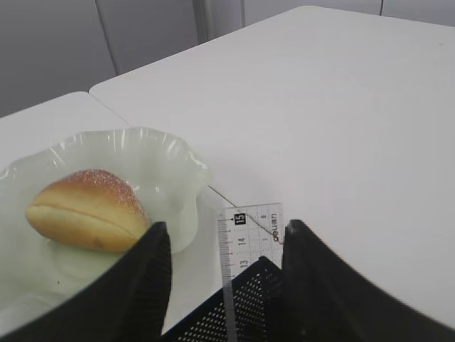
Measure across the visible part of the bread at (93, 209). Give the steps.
Real span ≈ 7.2 cm
Opposite edges: (63, 243), (121, 179)
Span in pixels = √((121 - 63)² + (243 - 179)²) = 86 px
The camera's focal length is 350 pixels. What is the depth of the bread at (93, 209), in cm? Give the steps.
Distance = focal length × real span / span in pixels = 350 × 7.2 / 86 = 29.3 cm
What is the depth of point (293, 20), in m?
0.834
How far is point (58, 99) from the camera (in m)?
0.625
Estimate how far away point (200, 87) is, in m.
0.592
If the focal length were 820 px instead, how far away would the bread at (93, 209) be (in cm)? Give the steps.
Distance = focal length × real span / span in pixels = 820 × 7.2 / 86 = 68.7 cm
